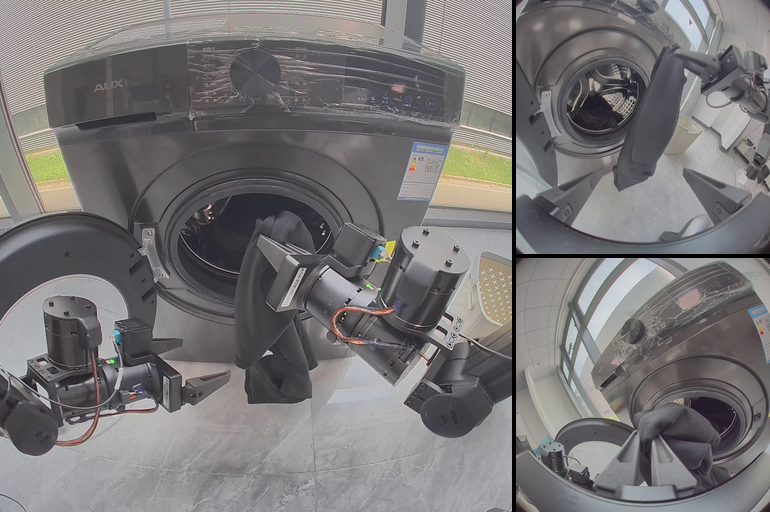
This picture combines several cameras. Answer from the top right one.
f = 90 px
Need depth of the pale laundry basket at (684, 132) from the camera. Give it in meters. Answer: Looks like 0.677 m.
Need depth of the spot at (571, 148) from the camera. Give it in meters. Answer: Looks like 0.232 m.
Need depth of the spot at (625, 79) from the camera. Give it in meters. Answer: Looks like 0.527 m.
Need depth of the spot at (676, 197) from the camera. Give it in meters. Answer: Looks like 0.496 m.
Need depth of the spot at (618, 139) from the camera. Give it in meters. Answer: Looks like 0.377 m.
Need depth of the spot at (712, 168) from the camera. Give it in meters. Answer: Looks like 0.858 m.
